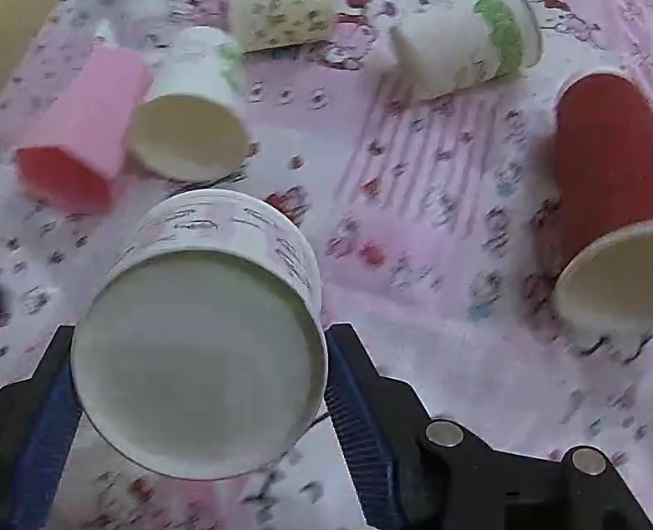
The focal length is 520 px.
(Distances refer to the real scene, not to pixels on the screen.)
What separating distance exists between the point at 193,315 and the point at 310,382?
2.8 cm

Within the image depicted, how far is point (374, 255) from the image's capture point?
0.897 feet

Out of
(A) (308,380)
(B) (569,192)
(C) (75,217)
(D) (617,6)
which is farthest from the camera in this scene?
(D) (617,6)

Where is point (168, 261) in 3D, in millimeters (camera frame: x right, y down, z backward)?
(-30, 0, -95)

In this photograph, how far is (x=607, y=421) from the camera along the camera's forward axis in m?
0.222

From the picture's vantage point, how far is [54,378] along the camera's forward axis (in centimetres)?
9.0

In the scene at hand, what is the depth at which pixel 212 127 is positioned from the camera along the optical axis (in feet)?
0.892

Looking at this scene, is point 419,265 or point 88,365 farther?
point 419,265

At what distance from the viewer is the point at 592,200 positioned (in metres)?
0.209

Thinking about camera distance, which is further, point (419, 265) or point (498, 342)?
point (419, 265)

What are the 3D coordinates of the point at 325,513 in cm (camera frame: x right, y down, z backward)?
(0.5, 10.7, -20.5)

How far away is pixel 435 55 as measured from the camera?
0.913 feet

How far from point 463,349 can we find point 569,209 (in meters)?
0.084

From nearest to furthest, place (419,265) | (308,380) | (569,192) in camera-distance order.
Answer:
1. (308,380)
2. (569,192)
3. (419,265)

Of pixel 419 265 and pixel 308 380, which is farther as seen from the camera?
pixel 419 265

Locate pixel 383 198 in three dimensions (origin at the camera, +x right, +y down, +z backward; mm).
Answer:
(33, -37, -288)

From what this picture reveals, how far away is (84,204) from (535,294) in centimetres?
26.0

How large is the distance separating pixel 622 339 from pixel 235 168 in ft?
0.792

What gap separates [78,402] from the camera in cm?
10.1

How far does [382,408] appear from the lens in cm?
9.5

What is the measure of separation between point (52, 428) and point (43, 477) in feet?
0.035

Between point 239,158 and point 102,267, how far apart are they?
103 millimetres

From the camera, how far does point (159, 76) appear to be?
272 millimetres
